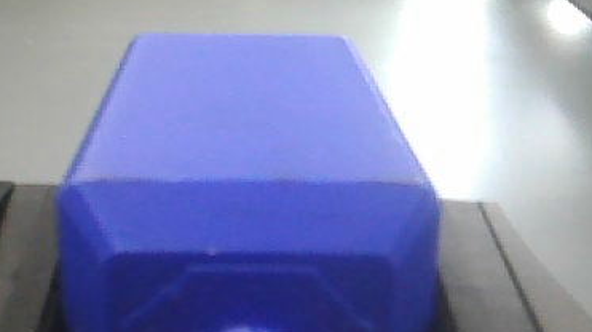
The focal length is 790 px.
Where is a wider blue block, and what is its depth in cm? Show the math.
Location: (249, 209)
Opposite edges: (63, 262), (436, 262)
Size in pixels = 436 - 63 = 373 px
Actual size: about 4.1 cm
Depth = focal length * actual size / size in pixels = 790 * 4.1 / 373 = 8.7 cm
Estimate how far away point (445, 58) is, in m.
2.595
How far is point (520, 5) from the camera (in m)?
3.004
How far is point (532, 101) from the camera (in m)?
2.341
